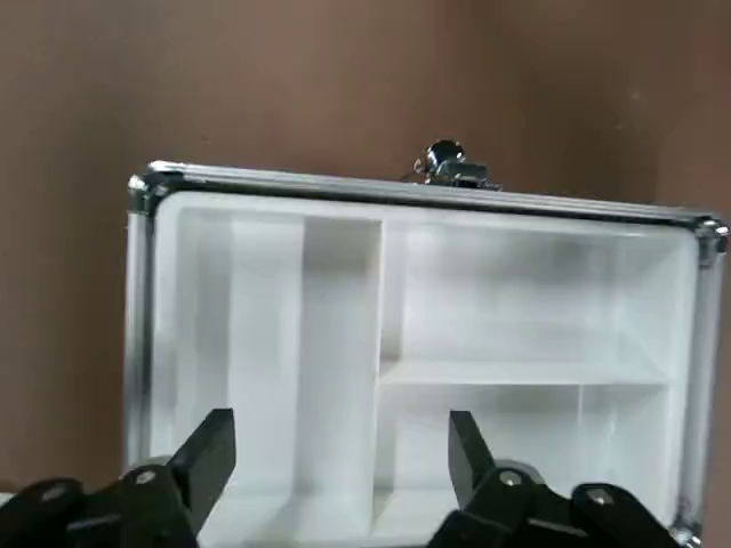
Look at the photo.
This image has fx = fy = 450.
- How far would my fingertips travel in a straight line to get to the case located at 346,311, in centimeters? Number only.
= 6.5
